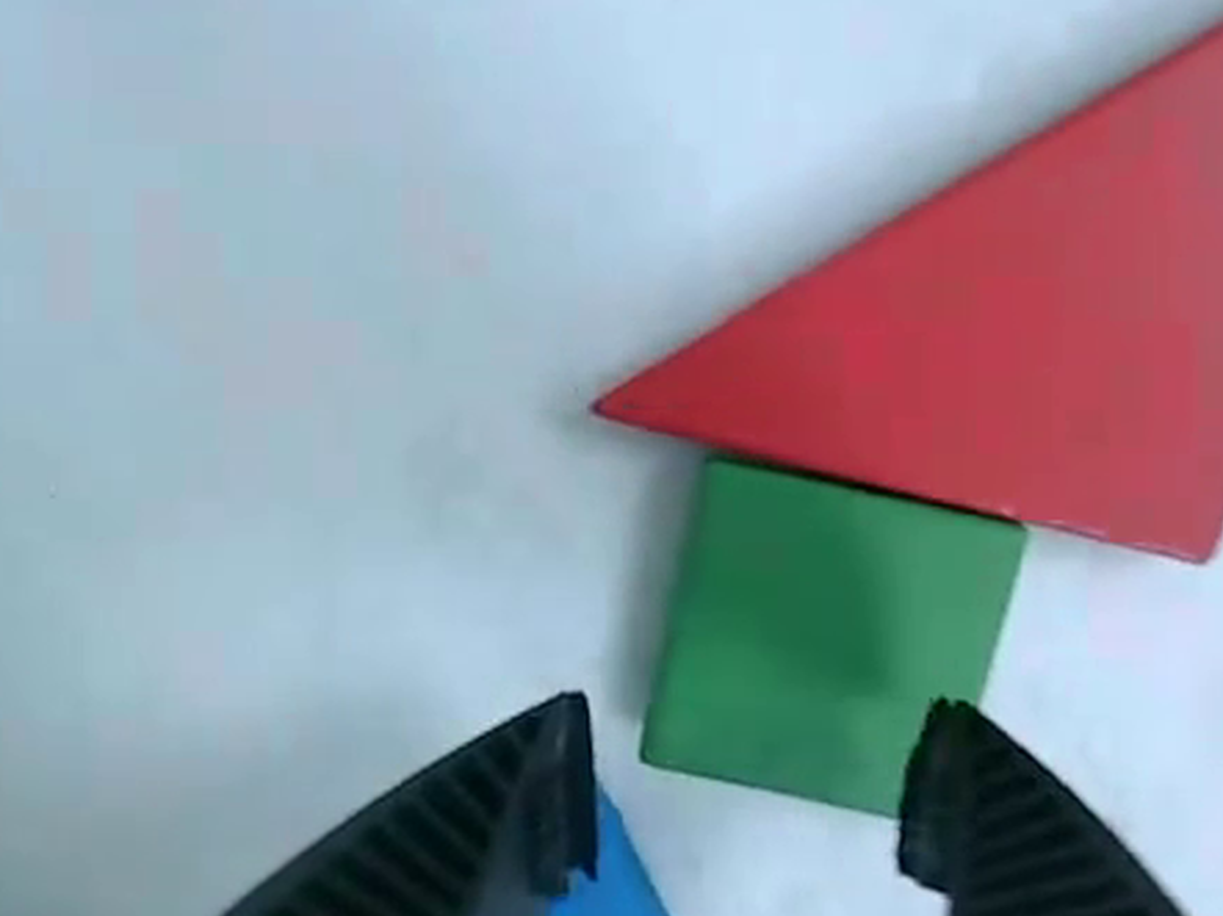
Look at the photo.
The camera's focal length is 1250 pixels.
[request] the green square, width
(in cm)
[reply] 3.8
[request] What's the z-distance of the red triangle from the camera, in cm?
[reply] 14.2
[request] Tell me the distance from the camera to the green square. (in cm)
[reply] 14.9
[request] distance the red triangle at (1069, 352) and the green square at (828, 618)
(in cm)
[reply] 4.1
